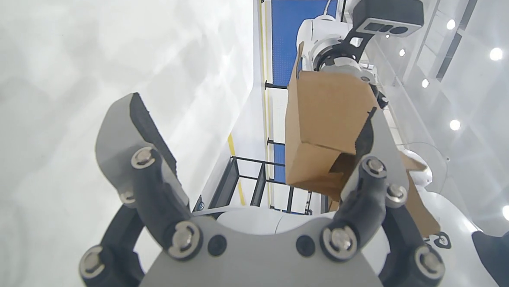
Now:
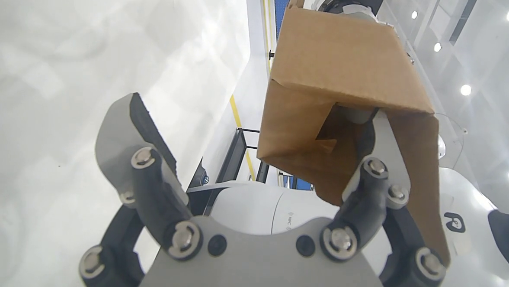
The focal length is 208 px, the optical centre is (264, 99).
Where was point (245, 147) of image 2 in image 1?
[238, 176]
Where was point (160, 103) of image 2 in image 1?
[183, 123]
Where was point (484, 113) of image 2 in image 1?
[474, 147]
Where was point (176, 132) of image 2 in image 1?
[191, 150]
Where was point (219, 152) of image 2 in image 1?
[212, 180]
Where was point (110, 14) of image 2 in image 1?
[159, 49]
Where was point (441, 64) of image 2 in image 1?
[430, 99]
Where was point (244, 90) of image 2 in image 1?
[240, 118]
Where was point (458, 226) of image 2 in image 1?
[445, 242]
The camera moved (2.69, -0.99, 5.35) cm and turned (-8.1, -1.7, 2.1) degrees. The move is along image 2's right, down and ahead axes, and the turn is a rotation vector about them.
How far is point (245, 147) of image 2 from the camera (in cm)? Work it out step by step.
In image 1: (238, 176)
Lens distortion: small
Corrected for the turn = (238, 176) rotated by (8.1, 1.7, -2.1) degrees = (247, 145)
Disparity in x = 247 - 245 = 2 px, too small to triangulate
Estimated depth ≈ 251.1 cm
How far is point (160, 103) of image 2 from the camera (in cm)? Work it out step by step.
In image 1: (183, 123)
Lens distortion: small
Corrected for the turn = (183, 123) rotated by (8.1, 1.7, -2.1) degrees = (191, 96)
Disparity in x = 191 - 160 = 31 px
Pixels from centre = 191 - 264 = -73 px
Depth = (focal length × move right - pixels from centre × move ahead) / disparity = (208 × 2.69 - (-73) × 5.35) / 31 = (559.52 - (-390.55)) / 31 = 950.07 / 31 = 30.6 cm
